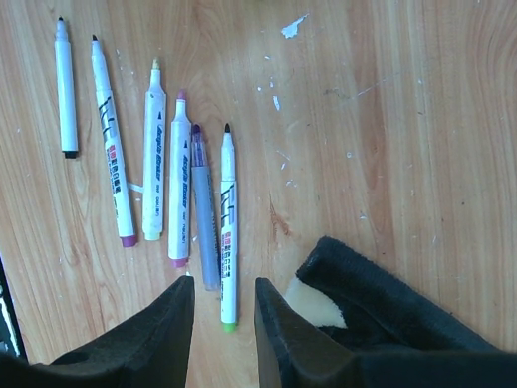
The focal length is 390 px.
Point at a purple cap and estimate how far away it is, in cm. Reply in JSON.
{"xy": [129, 241], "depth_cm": 25.5}
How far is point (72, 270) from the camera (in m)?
0.274
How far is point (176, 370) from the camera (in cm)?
10.5
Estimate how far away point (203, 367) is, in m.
0.275
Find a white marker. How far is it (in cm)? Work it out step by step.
Position in the image: (155, 95)
Endpoints: (151, 239), (156, 59)
Size in pixels = sqrt((156 - 151)**2 + (239 - 59)**2) = 180 px
True size ~ 11.2 cm
Depth = focal length * true size / size in pixels = 390 * 11.2 / 180 = 24.3 cm
